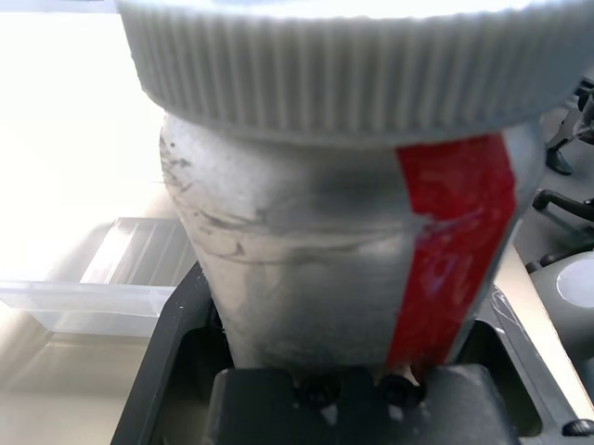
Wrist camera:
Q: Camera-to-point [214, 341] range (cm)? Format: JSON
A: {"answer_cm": 8.0}
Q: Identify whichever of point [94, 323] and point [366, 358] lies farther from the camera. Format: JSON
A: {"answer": "point [94, 323]"}
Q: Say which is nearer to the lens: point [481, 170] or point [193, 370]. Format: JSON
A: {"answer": "point [481, 170]"}
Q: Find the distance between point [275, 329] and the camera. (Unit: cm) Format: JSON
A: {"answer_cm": 6.4}
